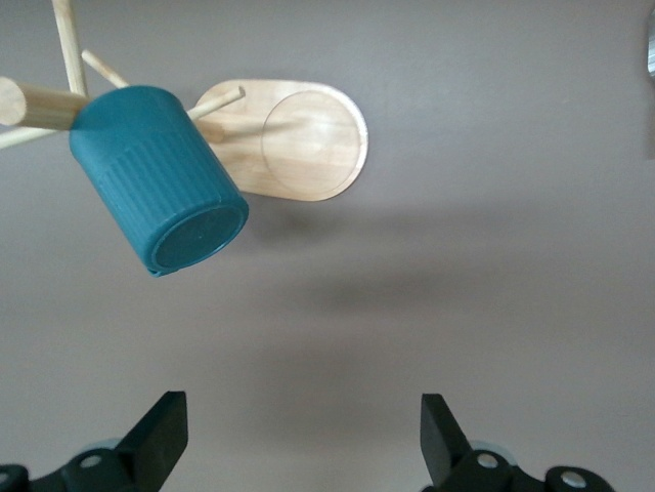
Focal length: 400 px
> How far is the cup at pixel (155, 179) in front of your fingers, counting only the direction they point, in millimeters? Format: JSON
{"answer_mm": 73}
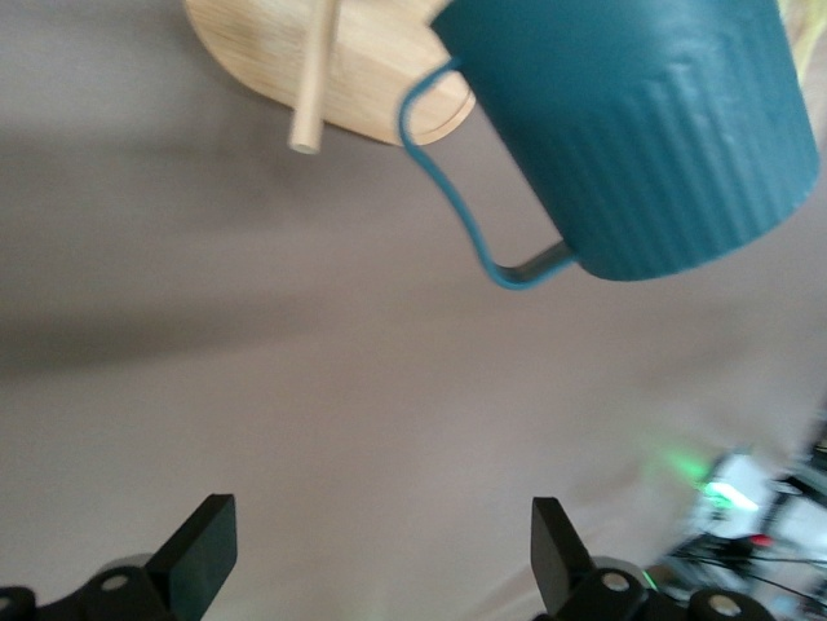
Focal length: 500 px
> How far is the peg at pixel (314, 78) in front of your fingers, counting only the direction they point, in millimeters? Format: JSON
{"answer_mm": 24}
